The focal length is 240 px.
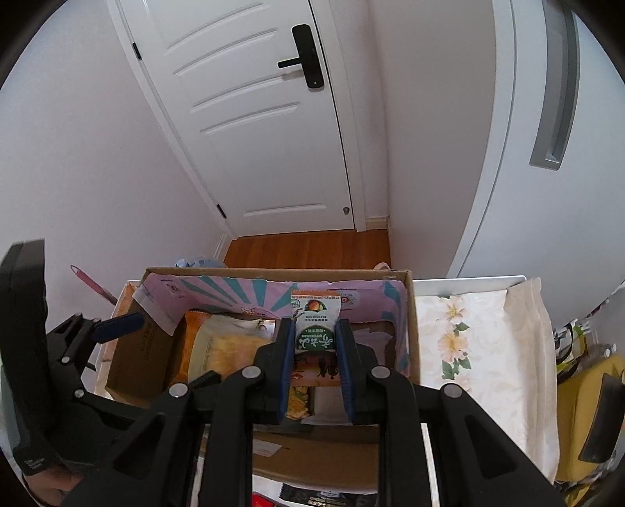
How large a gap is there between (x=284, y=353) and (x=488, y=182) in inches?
8.38

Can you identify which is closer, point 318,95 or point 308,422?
point 308,422

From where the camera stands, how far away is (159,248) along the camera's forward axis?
94.6cm

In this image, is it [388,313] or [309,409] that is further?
[388,313]

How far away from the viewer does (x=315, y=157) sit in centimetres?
98.7

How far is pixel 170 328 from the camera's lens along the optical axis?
0.927ft

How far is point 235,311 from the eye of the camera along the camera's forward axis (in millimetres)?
291

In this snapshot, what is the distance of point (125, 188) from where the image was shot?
0.724 metres

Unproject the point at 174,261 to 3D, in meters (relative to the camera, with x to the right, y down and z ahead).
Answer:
(-0.681, -0.027, 1.046)

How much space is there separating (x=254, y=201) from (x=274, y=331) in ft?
3.569

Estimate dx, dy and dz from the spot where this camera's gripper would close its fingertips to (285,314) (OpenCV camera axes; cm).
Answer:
(-3.1, 1.7, 13.5)

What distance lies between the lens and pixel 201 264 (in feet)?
2.804

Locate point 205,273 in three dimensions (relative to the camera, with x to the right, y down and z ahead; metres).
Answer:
(-0.114, 0.008, 0.237)

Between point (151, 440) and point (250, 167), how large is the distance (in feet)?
3.826

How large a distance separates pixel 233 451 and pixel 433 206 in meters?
0.385

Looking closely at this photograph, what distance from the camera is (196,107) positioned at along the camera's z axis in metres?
0.787

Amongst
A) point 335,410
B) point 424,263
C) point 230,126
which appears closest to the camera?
point 335,410

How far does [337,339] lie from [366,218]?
48.17 inches

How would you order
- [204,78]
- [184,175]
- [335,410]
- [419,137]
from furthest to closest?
[184,175]
[204,78]
[419,137]
[335,410]

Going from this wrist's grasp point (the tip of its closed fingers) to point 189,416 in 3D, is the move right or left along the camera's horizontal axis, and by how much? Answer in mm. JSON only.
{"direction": "left", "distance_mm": 41}

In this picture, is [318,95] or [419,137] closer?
[419,137]

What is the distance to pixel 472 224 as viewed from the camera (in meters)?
0.206

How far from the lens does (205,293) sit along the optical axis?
0.883 feet

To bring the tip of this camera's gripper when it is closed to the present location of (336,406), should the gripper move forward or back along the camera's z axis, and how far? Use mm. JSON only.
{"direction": "forward", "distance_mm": 64}

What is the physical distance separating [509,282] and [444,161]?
0.563 feet

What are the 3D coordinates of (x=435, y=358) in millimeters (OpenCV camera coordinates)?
(135, 102, 226)

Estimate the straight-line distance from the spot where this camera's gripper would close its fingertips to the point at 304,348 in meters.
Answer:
0.017
